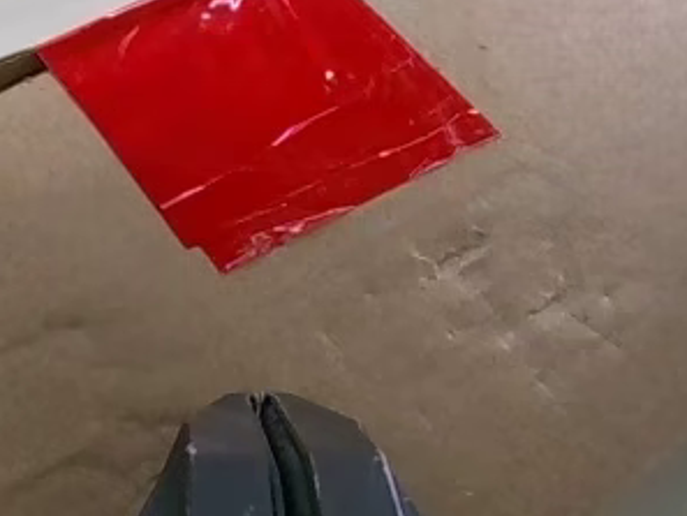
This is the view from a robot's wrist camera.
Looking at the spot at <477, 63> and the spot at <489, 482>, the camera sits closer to the spot at <489, 482>.
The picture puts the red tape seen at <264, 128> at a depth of 128mm.
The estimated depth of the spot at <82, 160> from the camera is 121mm.
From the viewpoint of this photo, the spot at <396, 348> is 114mm away.
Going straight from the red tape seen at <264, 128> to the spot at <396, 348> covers 36mm.
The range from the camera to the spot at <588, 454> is 110mm.
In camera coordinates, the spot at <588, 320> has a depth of 118mm.
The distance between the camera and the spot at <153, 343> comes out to 108mm.
